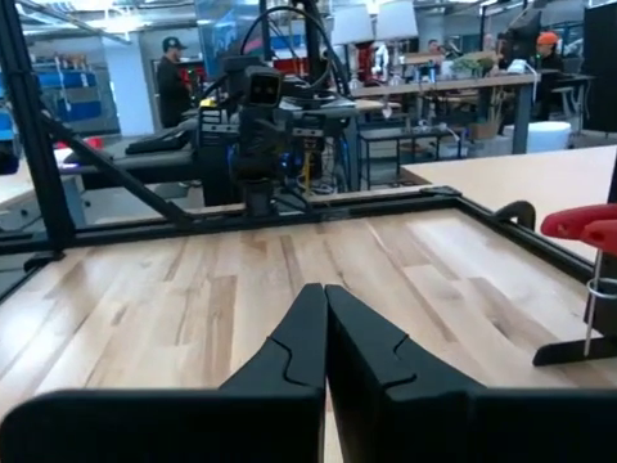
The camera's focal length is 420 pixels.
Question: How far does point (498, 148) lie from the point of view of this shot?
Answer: 3097 millimetres

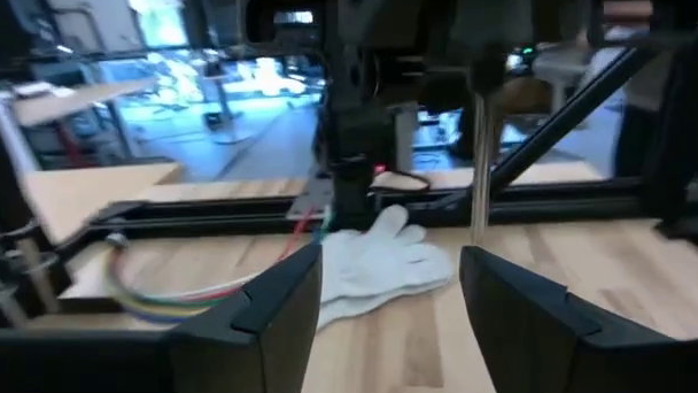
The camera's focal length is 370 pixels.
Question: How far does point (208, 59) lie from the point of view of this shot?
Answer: 4005 millimetres

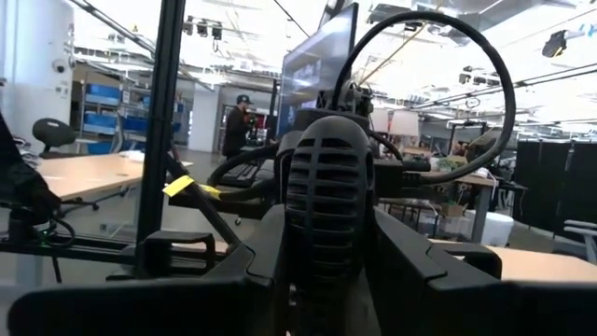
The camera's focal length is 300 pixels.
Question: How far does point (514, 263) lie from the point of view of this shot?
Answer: 1046 millimetres

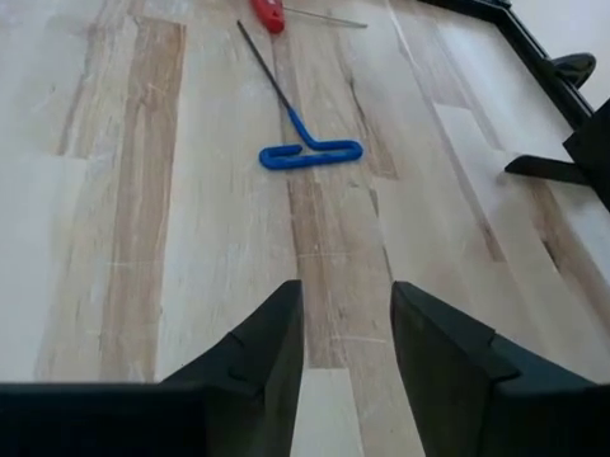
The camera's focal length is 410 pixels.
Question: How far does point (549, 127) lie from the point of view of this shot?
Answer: 429 millimetres

